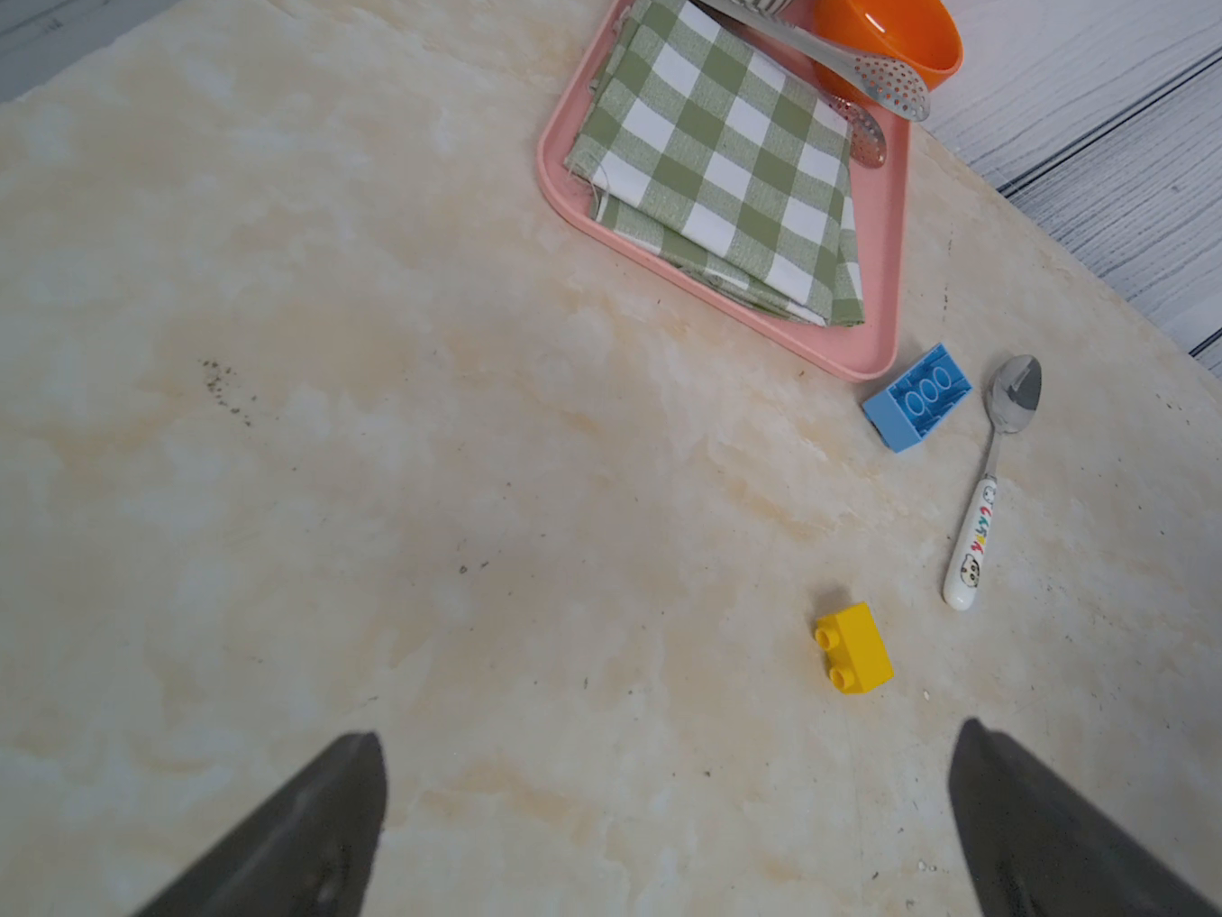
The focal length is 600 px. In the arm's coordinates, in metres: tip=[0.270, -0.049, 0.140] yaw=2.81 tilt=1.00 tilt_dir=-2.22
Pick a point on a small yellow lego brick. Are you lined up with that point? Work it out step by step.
Small yellow lego brick: pixel (847, 633)
Spot straight below the gripper: (478, 739)
Gap right in the image ≈ 0.151 m
Gap up in the image ≈ 0.038 m
Image right, in the arm's axes = (cos(yaw), sin(yaw)) = (cos(2.81), sin(2.81)) = (-0.946, 0.326)
Image up, in the arm's axes = (-sin(yaw), cos(yaw)) = (-0.326, -0.946)
Move = gap right × image right + gap up × image up = 0.151 × (-0.946, 0.326) + 0.038 × (-0.326, -0.946) = (-0.155, 0.013) m
New position = tip + move = (0.270, -0.049) + (-0.155, 0.013) = (0.115, -0.036) m
Length of the move = √((-0.155)² + 0.013²) = 0.156 m
Lined up (within 0.02 m)? 0.156 ≥ 0.02, so no
